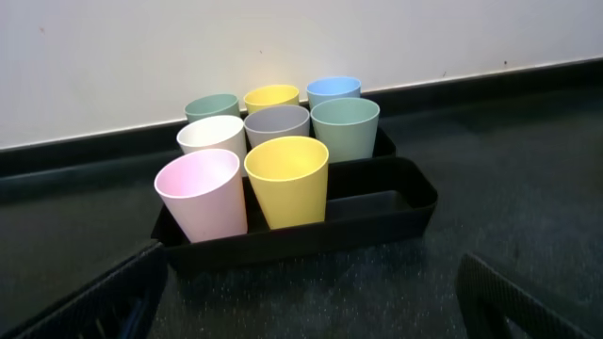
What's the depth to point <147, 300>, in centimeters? 9.4 cm.
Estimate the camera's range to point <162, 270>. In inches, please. 4.0 in.
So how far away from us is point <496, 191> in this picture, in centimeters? 32.9 cm.
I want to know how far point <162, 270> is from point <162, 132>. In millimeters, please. 441 mm.
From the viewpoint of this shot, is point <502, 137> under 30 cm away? Nope.
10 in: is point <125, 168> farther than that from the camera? Yep.
